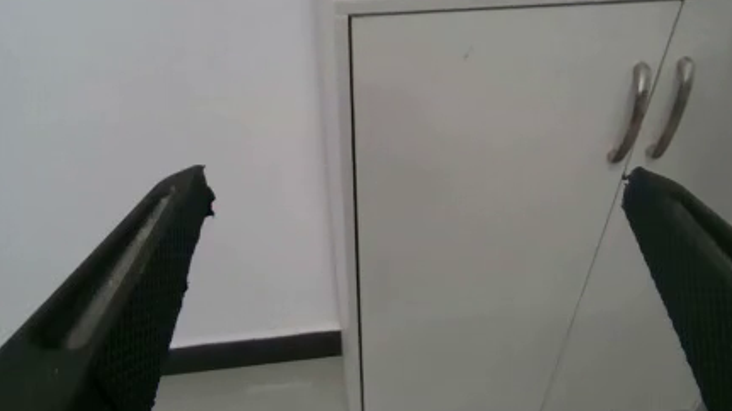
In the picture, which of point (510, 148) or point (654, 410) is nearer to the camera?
point (510, 148)

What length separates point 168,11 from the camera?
68.0 centimetres

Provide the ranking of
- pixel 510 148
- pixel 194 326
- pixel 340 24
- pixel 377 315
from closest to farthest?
pixel 340 24
pixel 510 148
pixel 377 315
pixel 194 326

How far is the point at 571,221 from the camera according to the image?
575 millimetres

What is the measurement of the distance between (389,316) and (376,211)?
0.16 metres

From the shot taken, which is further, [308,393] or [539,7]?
[308,393]

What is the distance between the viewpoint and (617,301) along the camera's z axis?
67.9 centimetres

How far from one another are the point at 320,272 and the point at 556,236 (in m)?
0.50

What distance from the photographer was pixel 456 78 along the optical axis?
17.43 inches

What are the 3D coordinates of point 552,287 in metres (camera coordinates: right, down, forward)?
(0.217, 0.096, 0.644)

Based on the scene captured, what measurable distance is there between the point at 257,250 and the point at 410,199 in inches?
19.02

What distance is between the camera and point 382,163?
483 mm

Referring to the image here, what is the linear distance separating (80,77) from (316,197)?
0.36 m

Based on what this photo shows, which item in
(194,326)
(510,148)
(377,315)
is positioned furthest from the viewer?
(194,326)

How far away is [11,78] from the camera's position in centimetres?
70.0

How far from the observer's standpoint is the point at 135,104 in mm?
746

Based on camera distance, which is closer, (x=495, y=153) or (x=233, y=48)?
(x=495, y=153)

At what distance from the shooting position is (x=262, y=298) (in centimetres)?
101.0

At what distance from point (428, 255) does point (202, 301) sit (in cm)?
56.2

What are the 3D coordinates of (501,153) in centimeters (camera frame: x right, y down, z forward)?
(12.2, -4.7, 50.1)

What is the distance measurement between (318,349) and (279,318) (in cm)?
11.1

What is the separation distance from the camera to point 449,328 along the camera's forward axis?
2.169ft

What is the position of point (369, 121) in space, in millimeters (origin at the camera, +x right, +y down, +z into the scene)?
(3, -69, 452)
